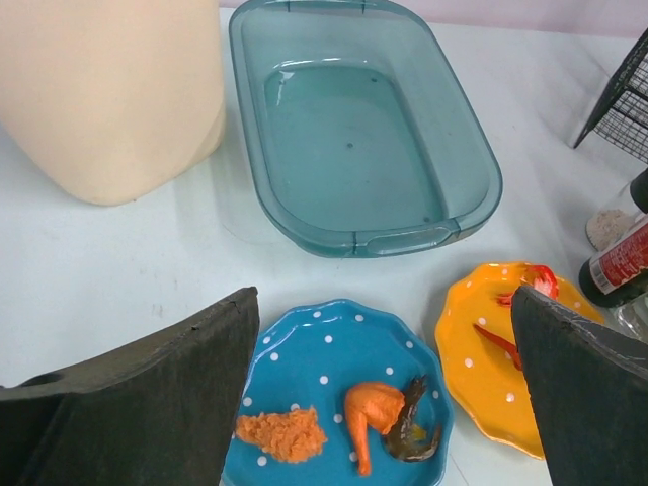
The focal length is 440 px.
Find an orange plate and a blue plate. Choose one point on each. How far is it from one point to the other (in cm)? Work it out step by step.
Orange plate: at (485, 382), depth ≈ 41.8 cm
Blue plate: at (336, 344), depth ≈ 40.5 cm
Gap across the image ≈ 14.7 cm
Depth gap = 41.8 − 40.5 = 1.3 cm
Total distance = √(gap across the image² + depth gap²) = √(14.7² + 1.3²) = 14.8 cm
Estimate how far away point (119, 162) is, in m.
0.390
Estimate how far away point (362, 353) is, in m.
0.406
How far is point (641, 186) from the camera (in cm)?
47.2
